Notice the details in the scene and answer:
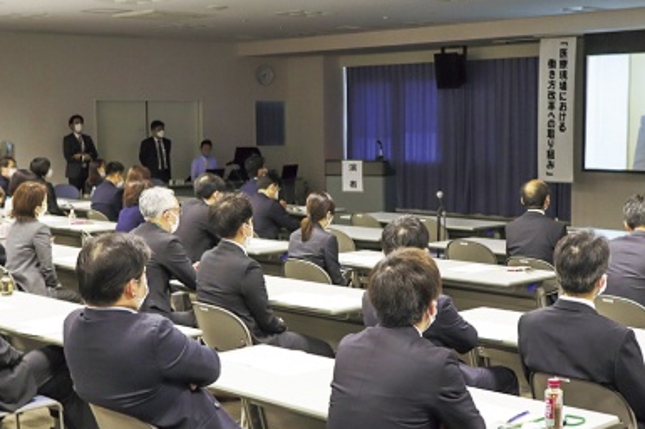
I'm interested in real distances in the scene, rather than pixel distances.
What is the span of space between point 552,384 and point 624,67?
968 centimetres

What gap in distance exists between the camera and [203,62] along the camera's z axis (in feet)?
54.8

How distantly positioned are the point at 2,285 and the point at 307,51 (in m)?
10.6

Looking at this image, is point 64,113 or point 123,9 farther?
point 64,113

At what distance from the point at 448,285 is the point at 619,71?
22.2 feet

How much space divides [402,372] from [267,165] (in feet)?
48.6

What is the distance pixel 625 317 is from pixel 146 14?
8541 millimetres

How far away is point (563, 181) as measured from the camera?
13.2 metres

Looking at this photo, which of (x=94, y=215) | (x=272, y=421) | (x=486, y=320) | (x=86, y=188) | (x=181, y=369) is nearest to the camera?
(x=181, y=369)

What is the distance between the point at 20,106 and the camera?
48.8 feet

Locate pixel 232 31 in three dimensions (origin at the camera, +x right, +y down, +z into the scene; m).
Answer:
(-1.24, -2.52, 14.64)

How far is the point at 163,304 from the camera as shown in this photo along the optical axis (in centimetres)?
588

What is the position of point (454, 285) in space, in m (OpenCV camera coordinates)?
(0.83, 0.45, 6.61)

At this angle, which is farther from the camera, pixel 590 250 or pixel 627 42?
pixel 627 42

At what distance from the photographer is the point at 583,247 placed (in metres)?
3.64

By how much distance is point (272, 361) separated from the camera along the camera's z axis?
13.4 feet

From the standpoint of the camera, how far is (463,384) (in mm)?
2847

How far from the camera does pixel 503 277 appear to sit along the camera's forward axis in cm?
635

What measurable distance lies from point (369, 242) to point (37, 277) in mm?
3576

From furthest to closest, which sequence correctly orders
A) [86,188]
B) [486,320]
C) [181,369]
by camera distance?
[86,188], [486,320], [181,369]

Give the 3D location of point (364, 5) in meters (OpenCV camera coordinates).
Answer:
(0.45, -2.22, 11.29)

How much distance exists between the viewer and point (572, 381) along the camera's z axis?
355 cm

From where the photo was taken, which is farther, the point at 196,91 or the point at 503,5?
the point at 196,91
